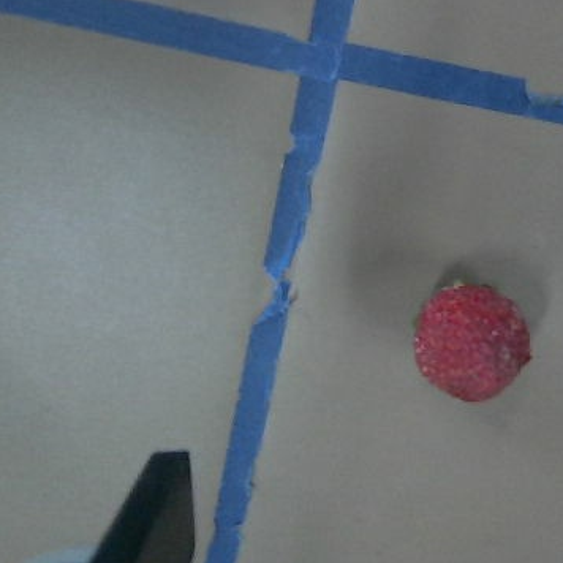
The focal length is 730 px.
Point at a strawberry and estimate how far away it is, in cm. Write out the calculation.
Position in the image: (473, 348)
Opposite edges: (426, 306), (514, 375)
Apparent size = √((514 − 426)² + (375 − 306)²) = 112 px
True size ≈ 2.8 cm
Depth = focal length × true size ÷ apparent size = 730 × 2.8 ÷ 112 = 18.2 cm
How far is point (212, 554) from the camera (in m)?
0.232
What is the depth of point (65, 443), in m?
0.221
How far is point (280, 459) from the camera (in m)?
0.224
